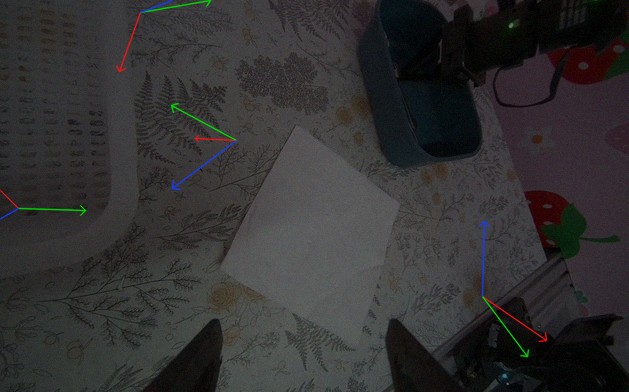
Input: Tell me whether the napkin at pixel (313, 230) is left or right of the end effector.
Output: Right.
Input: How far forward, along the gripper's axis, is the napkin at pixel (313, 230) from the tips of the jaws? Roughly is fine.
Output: 178 millimeters.
